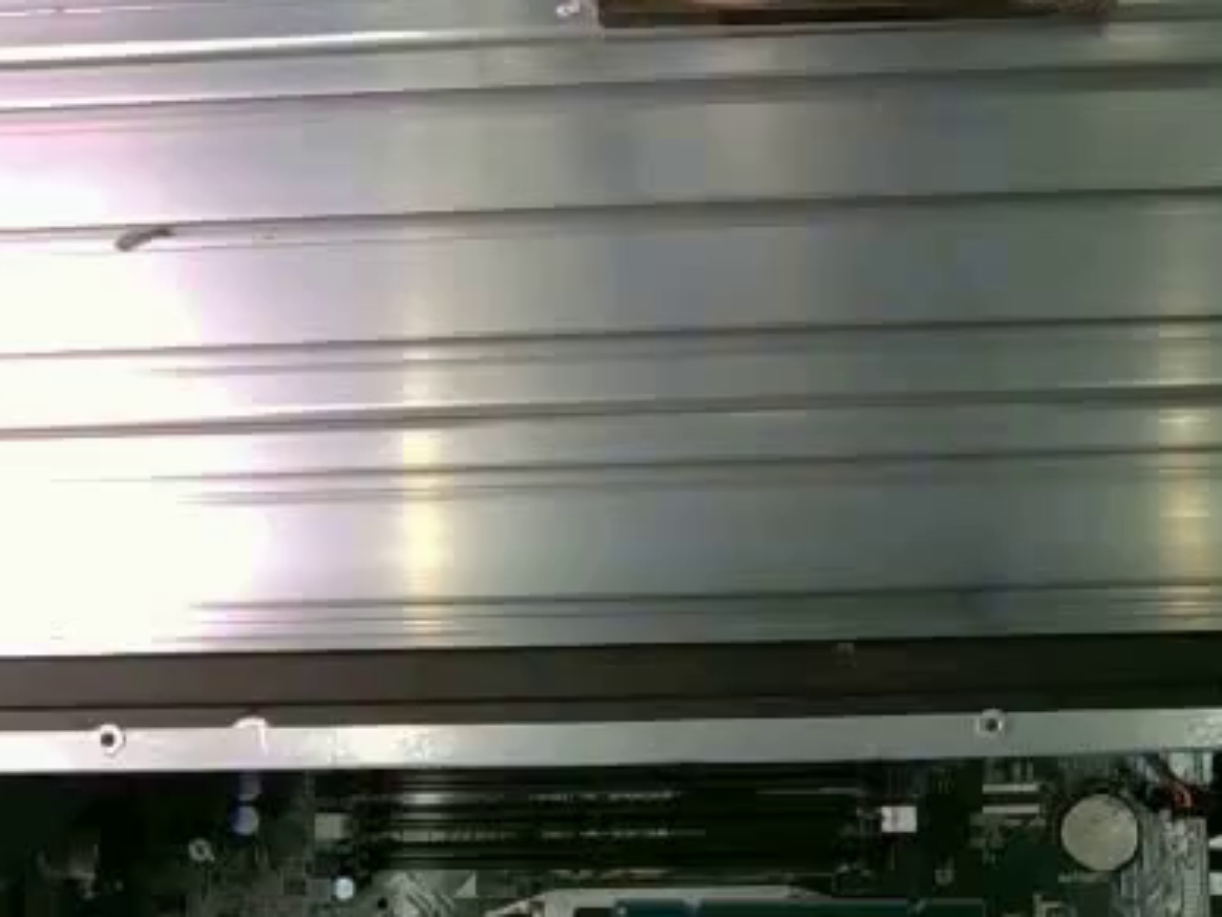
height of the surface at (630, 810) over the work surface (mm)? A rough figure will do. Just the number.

31

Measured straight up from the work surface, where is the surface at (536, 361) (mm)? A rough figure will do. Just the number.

0

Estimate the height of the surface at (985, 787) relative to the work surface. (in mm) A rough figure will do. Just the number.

28

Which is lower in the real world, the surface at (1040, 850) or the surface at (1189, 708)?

surface at (1040, 850)

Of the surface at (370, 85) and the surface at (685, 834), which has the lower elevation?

surface at (370, 85)

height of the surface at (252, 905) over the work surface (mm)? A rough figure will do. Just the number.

30

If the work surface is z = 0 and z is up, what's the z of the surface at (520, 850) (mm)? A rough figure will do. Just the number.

30

